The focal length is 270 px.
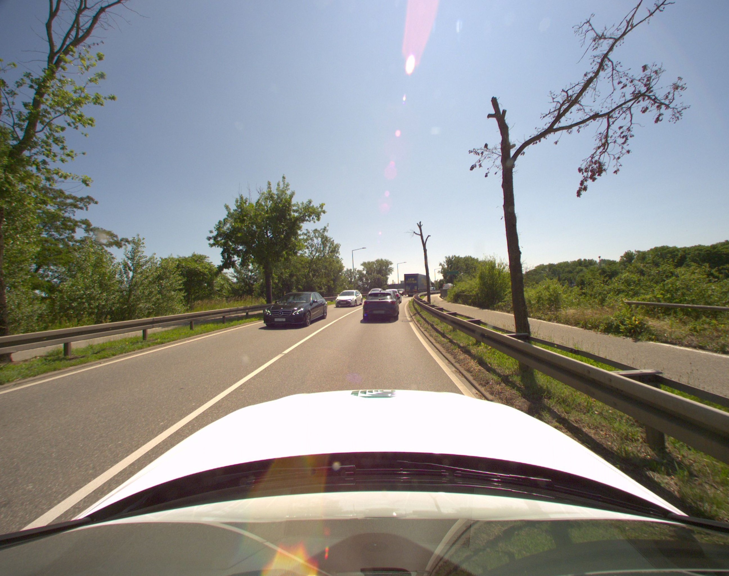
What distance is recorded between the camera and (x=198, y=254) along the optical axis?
24.5 metres

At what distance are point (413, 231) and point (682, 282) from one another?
1242 centimetres

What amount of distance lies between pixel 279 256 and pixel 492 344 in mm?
16406

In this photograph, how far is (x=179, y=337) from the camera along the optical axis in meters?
8.62

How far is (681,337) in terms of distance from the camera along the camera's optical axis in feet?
17.8

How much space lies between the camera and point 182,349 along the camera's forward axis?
287 inches

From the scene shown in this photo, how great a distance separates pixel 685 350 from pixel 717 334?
54 cm

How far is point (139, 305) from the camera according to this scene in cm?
1479

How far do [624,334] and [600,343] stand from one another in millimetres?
1153

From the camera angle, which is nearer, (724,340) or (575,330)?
(724,340)

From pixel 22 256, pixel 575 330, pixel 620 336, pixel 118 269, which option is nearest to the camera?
pixel 620 336

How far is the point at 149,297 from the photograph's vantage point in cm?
1608

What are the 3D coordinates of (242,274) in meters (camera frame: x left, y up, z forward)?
(17.28, 1.55, 36.96)

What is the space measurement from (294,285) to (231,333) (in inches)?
794

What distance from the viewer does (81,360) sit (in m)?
5.81

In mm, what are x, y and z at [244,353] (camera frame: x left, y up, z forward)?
(3084, -1640, 6735)

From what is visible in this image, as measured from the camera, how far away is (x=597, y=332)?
6.95 m

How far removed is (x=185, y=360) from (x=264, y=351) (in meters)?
1.66

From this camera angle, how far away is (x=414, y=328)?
10.3 metres

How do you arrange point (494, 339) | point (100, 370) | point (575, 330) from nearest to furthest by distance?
point (494, 339)
point (100, 370)
point (575, 330)

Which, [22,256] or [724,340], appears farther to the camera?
[22,256]

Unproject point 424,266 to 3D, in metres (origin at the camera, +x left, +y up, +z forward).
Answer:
(-3.47, 1.22, 17.30)

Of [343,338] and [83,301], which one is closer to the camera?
[343,338]
